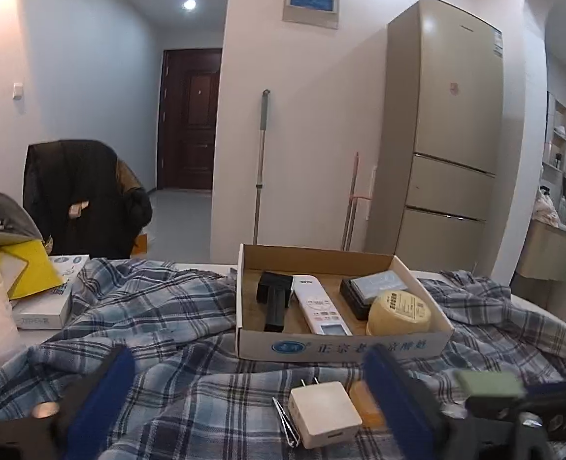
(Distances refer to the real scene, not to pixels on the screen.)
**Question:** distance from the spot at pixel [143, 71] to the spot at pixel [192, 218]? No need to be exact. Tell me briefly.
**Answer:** approx 7 ft

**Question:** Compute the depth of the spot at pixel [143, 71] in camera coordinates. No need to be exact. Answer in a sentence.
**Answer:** I'd estimate 10 ft.

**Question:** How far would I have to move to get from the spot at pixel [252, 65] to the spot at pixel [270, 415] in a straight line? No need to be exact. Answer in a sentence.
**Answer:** I'd say 6 ft.

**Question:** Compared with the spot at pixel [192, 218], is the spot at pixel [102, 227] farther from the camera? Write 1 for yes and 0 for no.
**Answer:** 0

